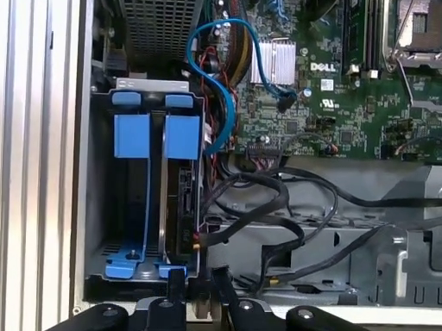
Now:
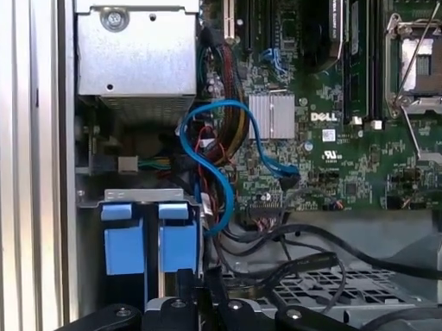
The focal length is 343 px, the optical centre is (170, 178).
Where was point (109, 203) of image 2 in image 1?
[120, 91]
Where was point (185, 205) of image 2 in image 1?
[190, 96]
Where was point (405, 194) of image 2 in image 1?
[398, 145]
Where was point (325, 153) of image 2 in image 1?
[323, 101]
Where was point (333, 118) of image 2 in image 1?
[332, 69]
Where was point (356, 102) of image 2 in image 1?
[354, 51]
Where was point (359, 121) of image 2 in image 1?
[356, 69]
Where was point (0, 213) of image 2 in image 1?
[11, 143]
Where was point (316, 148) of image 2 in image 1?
[314, 96]
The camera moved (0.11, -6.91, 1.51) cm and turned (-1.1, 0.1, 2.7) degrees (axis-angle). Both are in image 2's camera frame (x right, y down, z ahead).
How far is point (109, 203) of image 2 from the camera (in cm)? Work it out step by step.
Same point in image 1: (120, 91)
Lens distortion: small
Corrected for the turn = (120, 91) rotated by (1.1, -0.1, -2.7) degrees = (115, 86)
Shift in y = 86 - 203 = -117 px
Pixels from centre = 86 - 178 = -92 px
Depth = (focal length * move down - pixels from centre * move ahead) / shift = (343 * (-6.91) - (-92) * 1.51) / (-117) = (-2370.13 - (-138.92)) / (-117) = -2231.21 / (-117) = 19.1 cm
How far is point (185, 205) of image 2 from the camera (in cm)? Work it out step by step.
Same point in image 1: (190, 96)
Lens distortion: small
Corrected for the turn = (190, 96) rotated by (1.1, -0.1, -2.7) degrees = (185, 88)
Shift in y = 88 - 205 = -117 px
Pixels from centre = 88 - 178 = -90 px
Depth = (focal length * move down - pixels from centre * move ahead) / shift = (343 * (-6.91) - (-90) * 1.51) / (-117) = (-2370.13 - (-135.9)) / (-117) = -2234.23 / (-117) = 19.1 cm
